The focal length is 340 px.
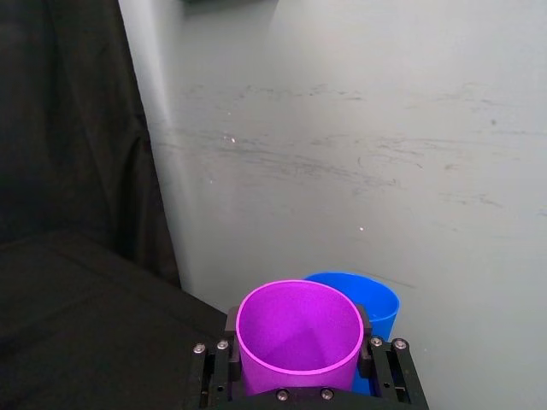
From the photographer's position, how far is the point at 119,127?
796mm

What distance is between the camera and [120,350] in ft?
1.343

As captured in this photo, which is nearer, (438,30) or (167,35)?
(438,30)

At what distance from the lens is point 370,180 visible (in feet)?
1.966

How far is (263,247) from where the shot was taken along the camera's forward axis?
2.683 ft

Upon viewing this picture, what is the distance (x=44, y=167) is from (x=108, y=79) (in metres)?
0.241

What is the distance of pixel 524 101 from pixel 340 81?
0.877 ft

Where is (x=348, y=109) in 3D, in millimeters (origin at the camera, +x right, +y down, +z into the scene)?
(131, -167, 586)

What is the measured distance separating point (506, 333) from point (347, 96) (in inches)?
18.45

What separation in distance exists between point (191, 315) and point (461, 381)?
0.508m

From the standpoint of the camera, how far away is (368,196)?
0.611 meters

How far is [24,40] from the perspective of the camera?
2.064 ft

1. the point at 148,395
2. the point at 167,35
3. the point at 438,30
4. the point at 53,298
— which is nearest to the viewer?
the point at 148,395

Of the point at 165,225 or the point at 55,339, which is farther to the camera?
the point at 165,225

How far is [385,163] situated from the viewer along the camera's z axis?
574 millimetres

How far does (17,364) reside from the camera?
1.280 feet

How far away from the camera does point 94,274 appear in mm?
576

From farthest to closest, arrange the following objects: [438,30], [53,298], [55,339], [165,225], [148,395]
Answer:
[165,225]
[53,298]
[438,30]
[55,339]
[148,395]

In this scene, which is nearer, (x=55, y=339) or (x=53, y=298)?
(x=55, y=339)

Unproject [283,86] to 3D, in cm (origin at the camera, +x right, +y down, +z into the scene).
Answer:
(2.0, -23.1, 65.1)

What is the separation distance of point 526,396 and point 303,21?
2.409 feet

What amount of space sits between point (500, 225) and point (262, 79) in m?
0.492

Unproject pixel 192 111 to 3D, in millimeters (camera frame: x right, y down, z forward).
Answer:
(-198, -232, 828)
